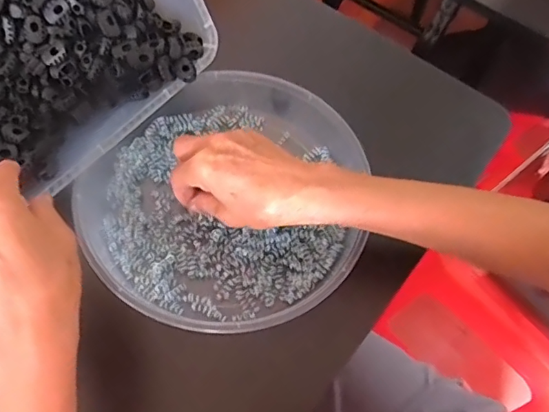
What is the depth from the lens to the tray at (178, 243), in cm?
42.6
